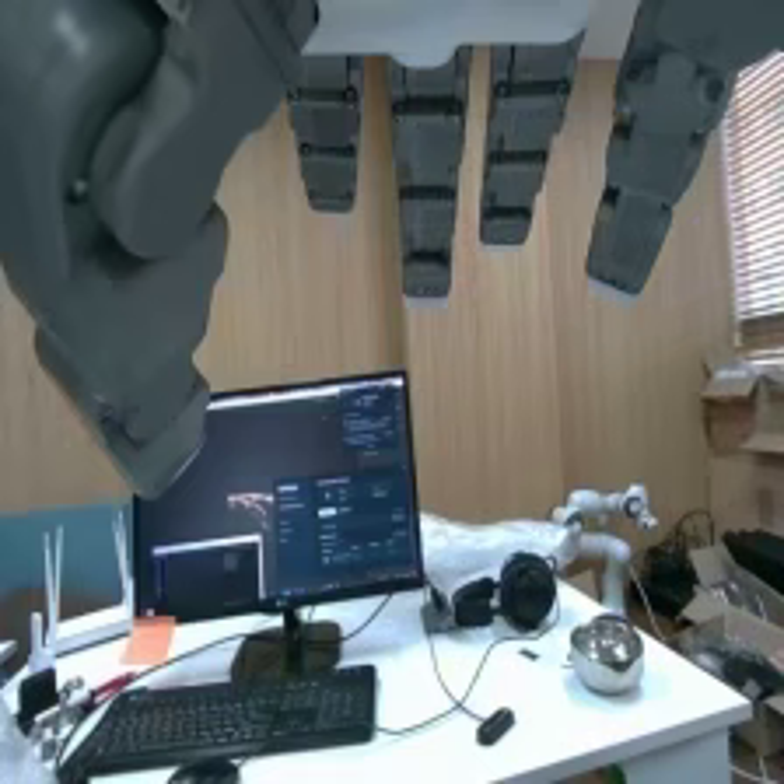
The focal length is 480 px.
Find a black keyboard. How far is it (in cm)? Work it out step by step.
Pixel: (145, 729)
Edges: (87, 737), (372, 700)
Apparent span = sqrt((372 - 87)^2 + (737 - 700)^2) = 287 px
Real span ≈ 44.1 cm
Distance = focal length * real span / apparent span = 480 * 44.1 / 287 = 73.8 cm
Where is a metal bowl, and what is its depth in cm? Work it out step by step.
Pixel: (607, 652)
Edges: (572, 656), (642, 656)
Apparent span = 642 - 572 = 70 px
Real span ≈ 10.5 cm
Distance = focal length * real span / apparent span = 480 * 10.5 / 70 = 72.0 cm
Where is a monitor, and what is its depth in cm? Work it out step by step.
Pixel: (306, 495)
Edges: (136, 517), (414, 482)
Apparent span = sqrt((414 - 136)^2 + (517 - 482)^2) = 280 px
Real span ≈ 54.3 cm
Distance = focal length * real span / apparent span = 480 * 54.3 / 280 = 93.1 cm
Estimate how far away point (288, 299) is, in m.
2.790
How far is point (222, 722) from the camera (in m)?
0.736
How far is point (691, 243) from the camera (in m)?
3.297
